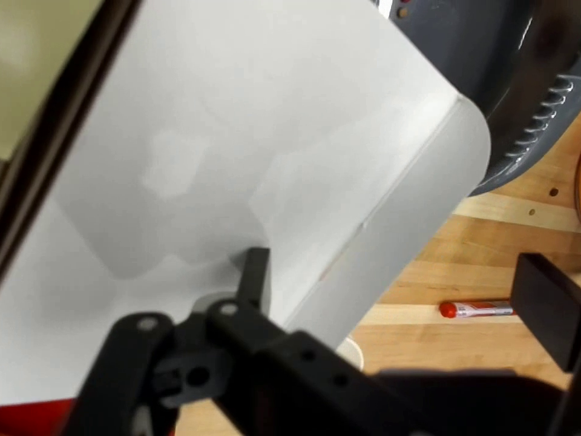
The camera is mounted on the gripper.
Q1. Calculate the distance from the red marker located at x=478, y=309 to the spot at pixel x=303, y=144.
a. 38.9 cm b. 63.3 cm
A1. a. 38.9 cm

Q2. Quick one: depth of the red marker located at x=478, y=309?
a. 45.7 cm b. 26.4 cm
A2. a. 45.7 cm

Q3. Give the range difference of the spot at pixel x=520, y=333 relative to the spot at pixel x=479, y=289.
a. 3.9 cm b. 1.0 cm c. 1.9 cm d. 8.0 cm
A3. d. 8.0 cm

Q4. Do you think the spot at pixel x=303, y=144 or the spot at pixel x=281, y=366 is closer to the camera?
a. the spot at pixel x=303, y=144 b. the spot at pixel x=281, y=366
A4. b. the spot at pixel x=281, y=366

